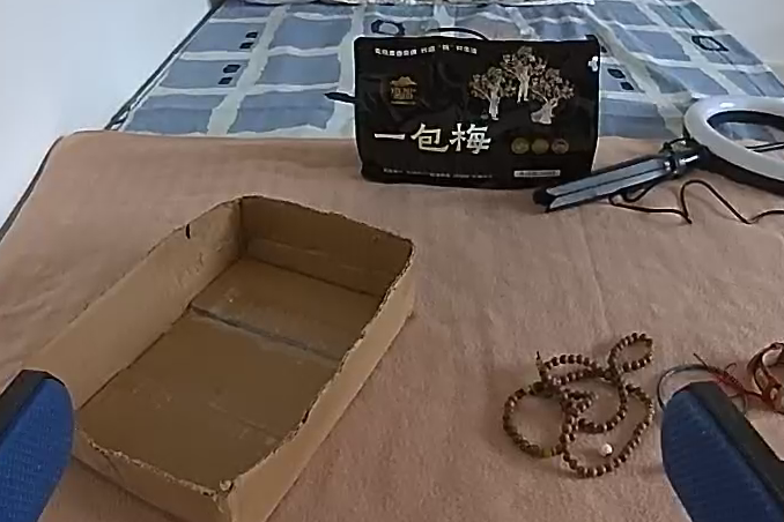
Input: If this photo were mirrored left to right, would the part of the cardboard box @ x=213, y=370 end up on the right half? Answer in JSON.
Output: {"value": "yes"}
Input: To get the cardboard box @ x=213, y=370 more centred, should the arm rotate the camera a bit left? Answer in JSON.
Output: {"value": "yes"}
